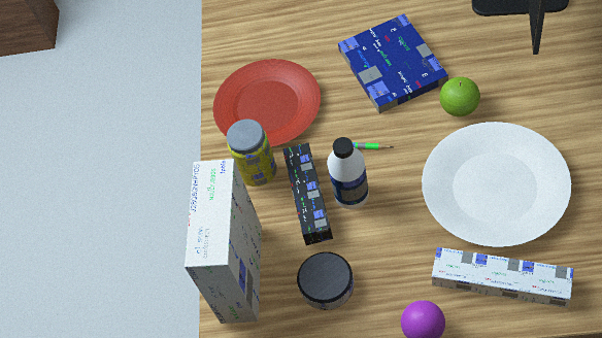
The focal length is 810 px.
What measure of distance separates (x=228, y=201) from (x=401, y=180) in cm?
34.2

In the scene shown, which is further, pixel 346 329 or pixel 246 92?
pixel 246 92

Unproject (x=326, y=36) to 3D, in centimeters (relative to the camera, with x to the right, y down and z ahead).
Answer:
(4.7, -24.5, 151.1)

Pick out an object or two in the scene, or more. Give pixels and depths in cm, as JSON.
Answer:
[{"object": "ball", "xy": [423, 323], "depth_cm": 112.5}, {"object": "box", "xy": [393, 63], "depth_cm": 142.6}, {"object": "plate", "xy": [496, 183], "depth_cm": 128.9}]

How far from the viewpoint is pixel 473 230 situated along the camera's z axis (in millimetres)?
1243

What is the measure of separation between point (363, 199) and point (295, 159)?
0.132 meters

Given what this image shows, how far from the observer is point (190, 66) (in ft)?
8.947

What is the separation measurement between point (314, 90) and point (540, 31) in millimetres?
399

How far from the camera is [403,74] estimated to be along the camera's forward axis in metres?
1.410

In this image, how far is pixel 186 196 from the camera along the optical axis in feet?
8.052

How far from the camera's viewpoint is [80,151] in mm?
2605

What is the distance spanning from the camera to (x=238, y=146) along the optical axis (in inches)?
49.86

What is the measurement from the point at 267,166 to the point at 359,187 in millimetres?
161

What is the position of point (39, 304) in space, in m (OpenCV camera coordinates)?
(-0.760, 0.394, 2.332)

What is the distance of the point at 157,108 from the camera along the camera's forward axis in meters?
2.652

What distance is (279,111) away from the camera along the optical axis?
4.690ft
